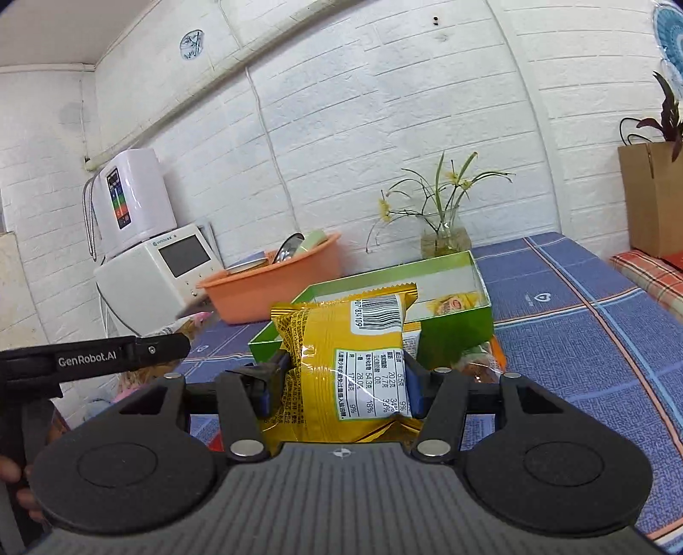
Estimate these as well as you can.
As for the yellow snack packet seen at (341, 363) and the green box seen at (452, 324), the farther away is the green box.
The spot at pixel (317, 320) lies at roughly 5.3 inches from the camera.
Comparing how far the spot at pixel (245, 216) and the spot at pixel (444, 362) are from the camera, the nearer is the spot at pixel (444, 362).
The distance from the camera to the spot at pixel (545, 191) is 24.1 inches.
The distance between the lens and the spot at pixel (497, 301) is 16.5 inches.
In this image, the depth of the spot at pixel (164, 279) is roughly 29.1 inches.
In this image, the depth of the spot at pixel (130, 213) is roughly 29.1 inches.
